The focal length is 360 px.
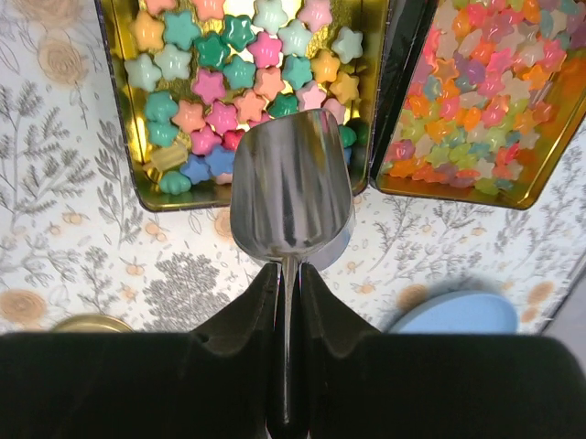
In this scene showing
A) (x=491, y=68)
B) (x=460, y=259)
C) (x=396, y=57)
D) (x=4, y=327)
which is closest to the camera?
(x=396, y=57)

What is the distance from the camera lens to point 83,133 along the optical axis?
0.264m

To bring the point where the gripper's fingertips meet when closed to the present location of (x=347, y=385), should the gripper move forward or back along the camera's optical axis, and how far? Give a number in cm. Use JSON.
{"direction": "back", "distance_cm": 11.3}

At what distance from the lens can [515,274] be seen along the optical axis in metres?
0.454

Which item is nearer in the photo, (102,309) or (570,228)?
(102,309)

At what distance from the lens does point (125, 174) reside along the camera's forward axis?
286mm

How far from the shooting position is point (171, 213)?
31.0 centimetres

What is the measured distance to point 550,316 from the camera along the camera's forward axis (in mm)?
521

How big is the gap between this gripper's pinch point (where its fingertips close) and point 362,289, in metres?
0.274

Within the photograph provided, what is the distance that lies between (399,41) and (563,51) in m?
0.159

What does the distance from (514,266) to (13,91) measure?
530mm

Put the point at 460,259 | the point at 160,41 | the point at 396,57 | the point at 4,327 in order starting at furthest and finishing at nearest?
the point at 460,259, the point at 4,327, the point at 396,57, the point at 160,41

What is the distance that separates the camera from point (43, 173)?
27.1 cm

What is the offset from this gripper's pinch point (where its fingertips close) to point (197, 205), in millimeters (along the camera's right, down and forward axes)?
(-68, -32, 112)

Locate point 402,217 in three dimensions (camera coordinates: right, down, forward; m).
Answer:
(0.112, -0.007, 0.368)

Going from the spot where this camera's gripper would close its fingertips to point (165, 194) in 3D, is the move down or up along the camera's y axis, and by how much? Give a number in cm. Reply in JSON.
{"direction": "up", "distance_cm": 4.1}

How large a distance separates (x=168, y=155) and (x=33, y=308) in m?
0.200

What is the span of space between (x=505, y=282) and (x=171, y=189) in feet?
1.381

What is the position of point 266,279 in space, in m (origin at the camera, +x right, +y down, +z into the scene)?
(-0.009, 0.018, 0.119)

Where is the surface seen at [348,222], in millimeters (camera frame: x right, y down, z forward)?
(23, 0, 153)

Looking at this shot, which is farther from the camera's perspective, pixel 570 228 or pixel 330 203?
pixel 570 228

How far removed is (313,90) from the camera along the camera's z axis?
10.46 inches

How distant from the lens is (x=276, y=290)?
0.109 meters

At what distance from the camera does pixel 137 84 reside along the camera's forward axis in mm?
241

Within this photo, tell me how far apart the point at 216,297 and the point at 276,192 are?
0.240 m

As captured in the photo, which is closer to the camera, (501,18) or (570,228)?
(501,18)

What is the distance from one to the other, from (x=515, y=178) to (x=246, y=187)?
300 millimetres
